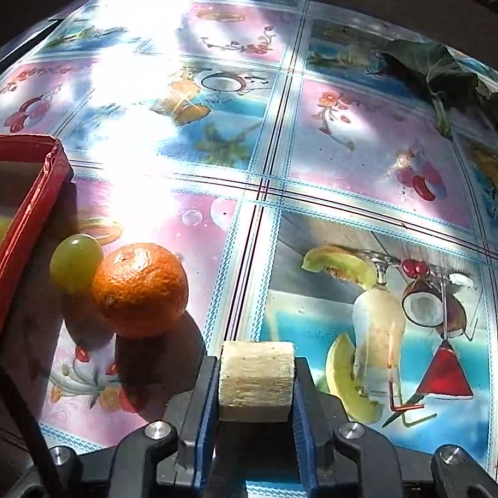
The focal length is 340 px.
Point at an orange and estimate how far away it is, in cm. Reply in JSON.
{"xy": [138, 286], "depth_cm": 10.9}
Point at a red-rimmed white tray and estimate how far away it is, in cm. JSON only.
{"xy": [23, 180], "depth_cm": 15.3}
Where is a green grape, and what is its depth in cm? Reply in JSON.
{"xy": [75, 262], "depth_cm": 12.1}
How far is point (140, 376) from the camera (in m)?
0.124
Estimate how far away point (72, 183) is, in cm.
16.5
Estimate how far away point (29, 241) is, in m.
0.126
